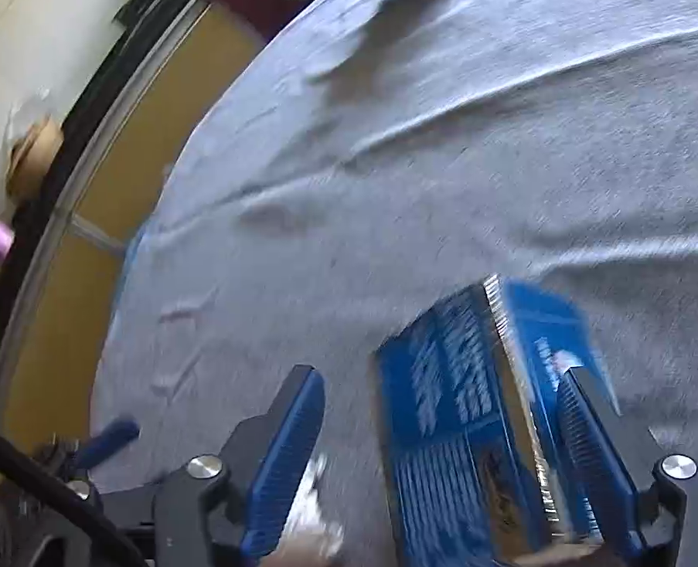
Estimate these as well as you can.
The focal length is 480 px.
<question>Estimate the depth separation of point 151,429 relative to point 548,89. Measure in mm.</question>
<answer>roughly 155 millimeters</answer>
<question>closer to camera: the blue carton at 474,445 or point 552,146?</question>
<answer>the blue carton at 474,445</answer>
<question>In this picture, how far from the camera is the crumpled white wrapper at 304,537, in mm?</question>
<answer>roughly 169 millimeters</answer>
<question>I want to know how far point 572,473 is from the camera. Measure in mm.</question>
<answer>roughly 101 millimeters</answer>
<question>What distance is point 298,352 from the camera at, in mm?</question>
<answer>roughly 258 millimeters</answer>
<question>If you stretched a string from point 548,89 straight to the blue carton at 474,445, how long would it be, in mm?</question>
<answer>roughly 177 millimeters</answer>
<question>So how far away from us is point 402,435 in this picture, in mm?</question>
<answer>roughly 140 millimeters</answer>
